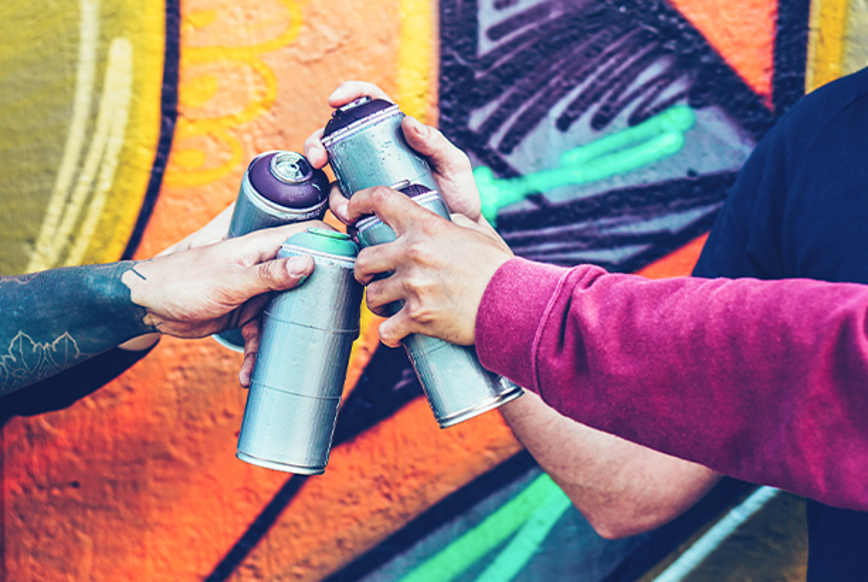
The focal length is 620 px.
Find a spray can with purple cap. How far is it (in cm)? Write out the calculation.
Pixel: (275, 203)
Endpoints: (217, 341), (297, 154)
Span in pixels = sqrt((297 - 217)**2 + (341 - 154)**2) = 203 px
True span ~ 15.9 cm
Depth = focal length * true span / span in pixels = 620 * 15.9 / 203 = 48.6 cm
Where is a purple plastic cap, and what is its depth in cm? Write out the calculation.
Pixel: (288, 180)
Endpoints: (250, 166), (328, 193)
Span in pixels = sqrt((328 - 250)**2 + (193 - 166)**2) = 83 px
True span ~ 6.5 cm
Depth = focal length * true span / span in pixels = 620 * 6.5 / 83 = 48.6 cm
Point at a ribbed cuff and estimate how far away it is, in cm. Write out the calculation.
Pixel: (515, 317)
Endpoints: (501, 375), (529, 261)
Span in pixels = sqrt((529 - 501)**2 + (375 - 261)**2) = 117 px
True span ~ 7.2 cm
Depth = focal length * true span / span in pixels = 620 * 7.2 / 117 = 38.2 cm
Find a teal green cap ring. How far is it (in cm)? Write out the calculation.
Pixel: (325, 242)
Endpoints: (291, 236), (358, 247)
Span in pixels = sqrt((358 - 291)**2 + (247 - 236)**2) = 68 px
True span ~ 5.0 cm
Depth = focal length * true span / span in pixels = 620 * 5.0 / 68 = 45.6 cm
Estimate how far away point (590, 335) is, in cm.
36.0
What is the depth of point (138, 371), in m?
0.691
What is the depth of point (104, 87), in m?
0.687
